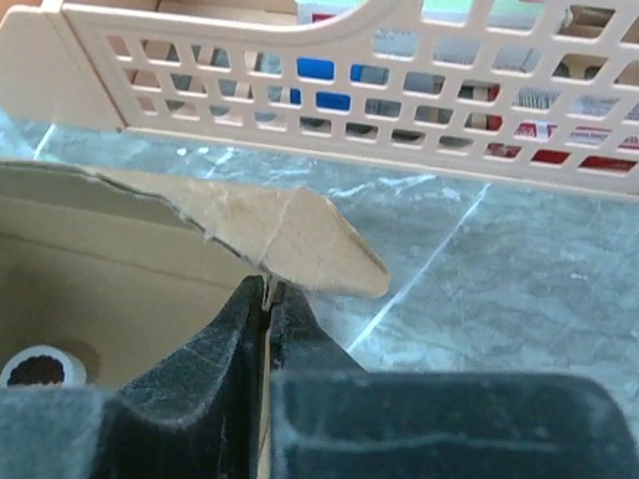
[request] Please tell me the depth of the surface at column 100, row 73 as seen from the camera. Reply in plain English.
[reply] Around 24.0 cm.
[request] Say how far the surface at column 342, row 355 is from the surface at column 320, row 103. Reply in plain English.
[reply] I'd say 16.4 cm.
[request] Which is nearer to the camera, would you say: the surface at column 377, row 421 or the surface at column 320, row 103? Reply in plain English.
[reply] The surface at column 377, row 421 is closest.
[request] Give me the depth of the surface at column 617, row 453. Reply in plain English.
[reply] 3.3 cm.
